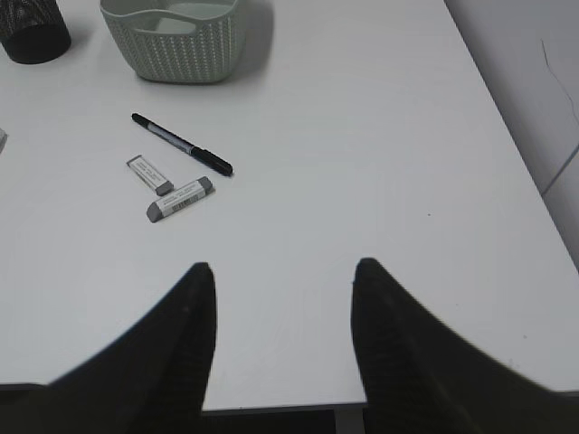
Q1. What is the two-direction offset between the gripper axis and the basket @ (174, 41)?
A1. Slide 11.1 centimeters to the left and 3.2 centimeters up.

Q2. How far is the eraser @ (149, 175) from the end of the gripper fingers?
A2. It measures 33.9 centimeters.

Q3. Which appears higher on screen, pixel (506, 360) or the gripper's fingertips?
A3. In the image, the gripper's fingertips appear higher than pixel (506, 360).

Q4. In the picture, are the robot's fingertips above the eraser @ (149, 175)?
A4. No.

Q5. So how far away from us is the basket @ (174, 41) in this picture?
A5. Estimated at 46.9 centimeters.

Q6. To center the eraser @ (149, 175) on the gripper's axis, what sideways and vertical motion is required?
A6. The alignment correction needed for the eraser @ (149, 175) in the gripper frame is 12.7 centimeters to the left and 8.2 centimeters down.

